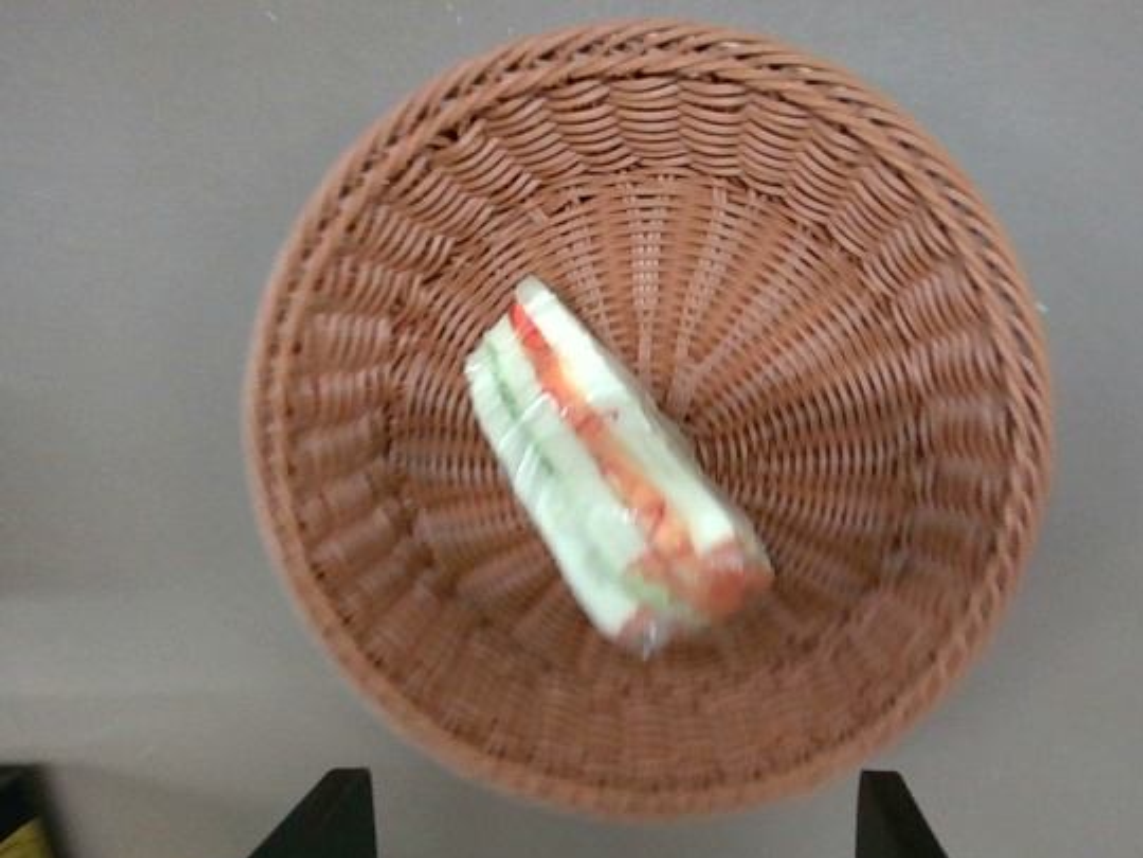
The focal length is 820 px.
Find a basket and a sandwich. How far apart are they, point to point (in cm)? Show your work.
Basket: at (847, 403), depth ≈ 33.4 cm
Sandwich: at (612, 469), depth ≈ 25.0 cm
Gap across the image ≈ 9.4 cm
Depth gap = 33.4 - 25.0 = 8.4 cm
Straight-line distance = √(gap across the image² + depth gap²) = √(9.4² + 8.4²) = 12.6 cm
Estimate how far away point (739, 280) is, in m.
0.32
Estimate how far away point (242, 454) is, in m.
0.36
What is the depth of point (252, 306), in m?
0.34
